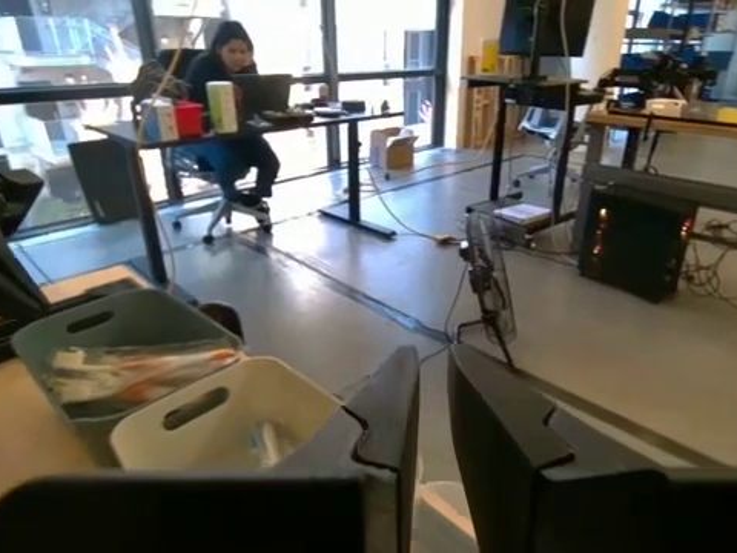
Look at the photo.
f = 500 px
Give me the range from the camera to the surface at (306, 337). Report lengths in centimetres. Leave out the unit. 219.3
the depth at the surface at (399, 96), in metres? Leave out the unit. 4.946
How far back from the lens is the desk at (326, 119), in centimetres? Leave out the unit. 266.1
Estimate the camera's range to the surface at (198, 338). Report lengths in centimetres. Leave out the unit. 52.3
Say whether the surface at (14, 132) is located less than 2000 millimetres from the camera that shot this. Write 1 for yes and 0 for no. 0
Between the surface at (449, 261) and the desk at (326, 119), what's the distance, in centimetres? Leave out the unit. 104.8
